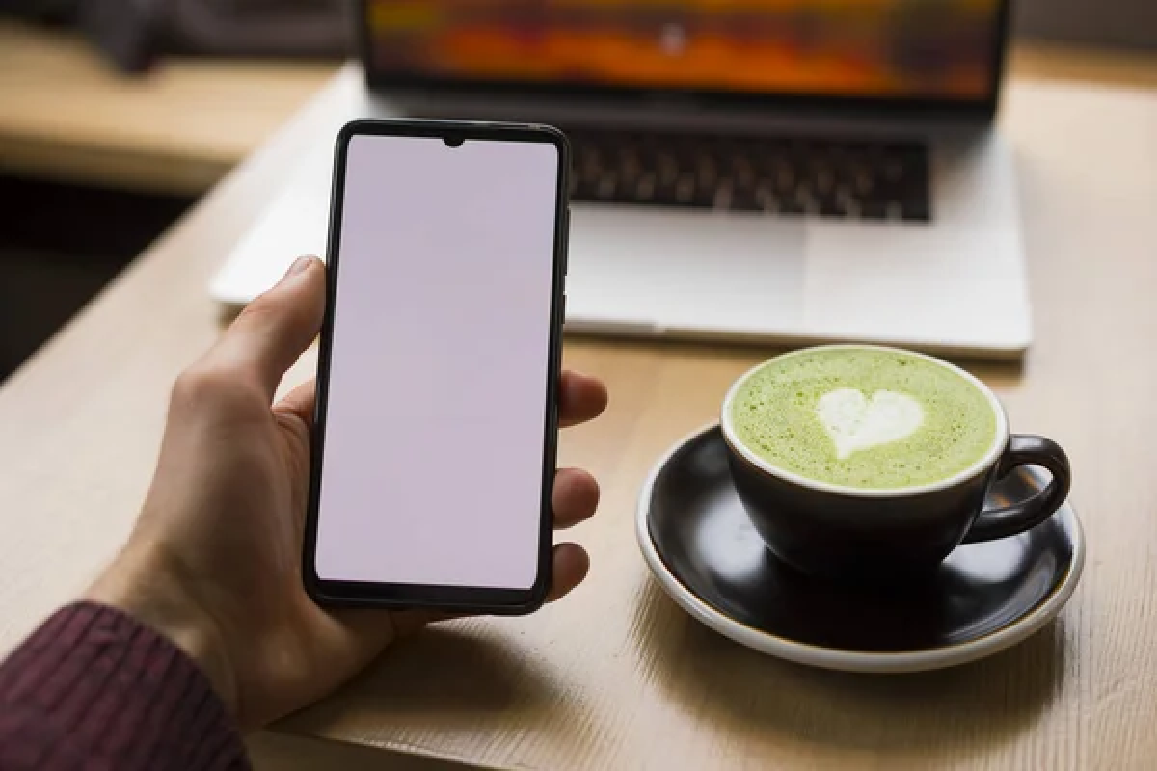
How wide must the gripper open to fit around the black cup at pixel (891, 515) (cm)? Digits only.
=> 10.3
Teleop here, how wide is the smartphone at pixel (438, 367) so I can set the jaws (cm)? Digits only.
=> 8.2
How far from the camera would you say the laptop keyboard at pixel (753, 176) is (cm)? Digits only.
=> 98.9
